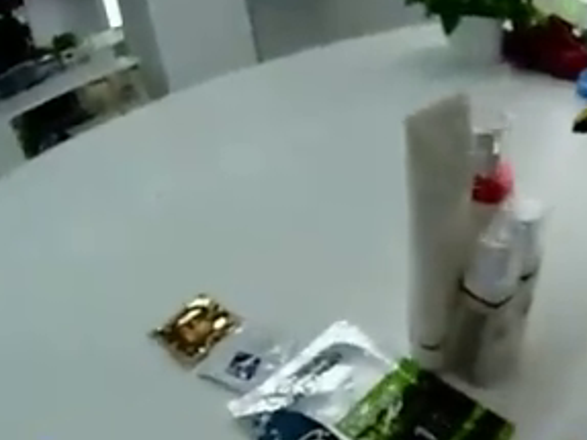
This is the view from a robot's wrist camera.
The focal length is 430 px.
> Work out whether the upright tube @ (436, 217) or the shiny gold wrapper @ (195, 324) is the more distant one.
shiny gold wrapper
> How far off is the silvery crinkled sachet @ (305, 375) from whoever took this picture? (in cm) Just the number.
29.9
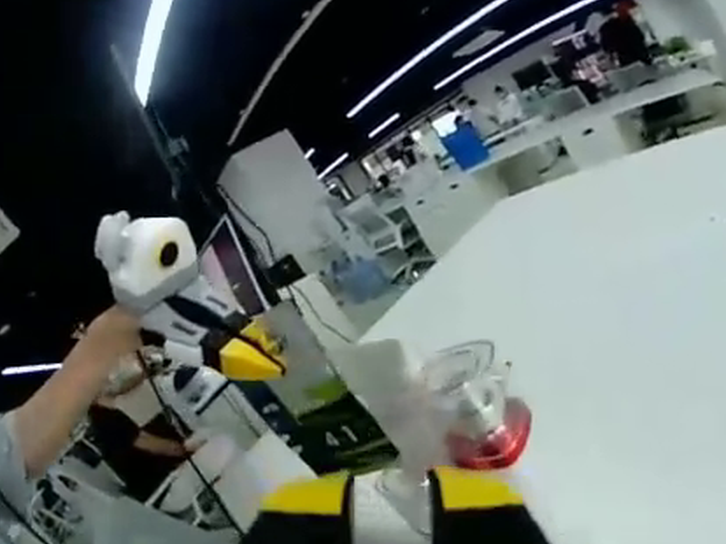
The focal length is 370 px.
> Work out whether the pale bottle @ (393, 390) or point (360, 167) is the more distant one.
point (360, 167)
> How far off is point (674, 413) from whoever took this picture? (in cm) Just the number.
19.0
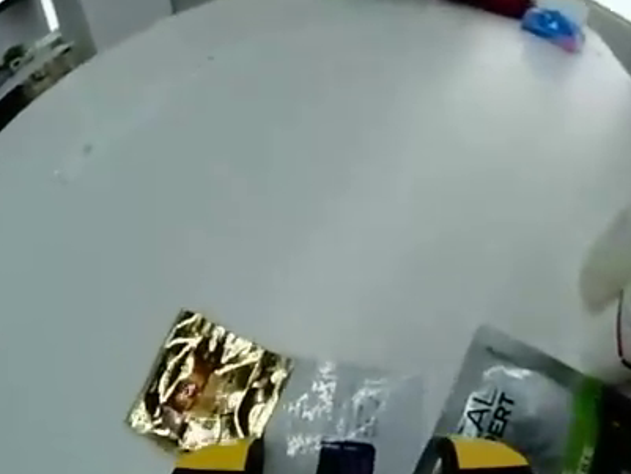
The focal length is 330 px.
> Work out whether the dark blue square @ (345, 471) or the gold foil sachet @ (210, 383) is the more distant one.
gold foil sachet
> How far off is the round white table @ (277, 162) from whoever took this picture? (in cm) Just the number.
22.1
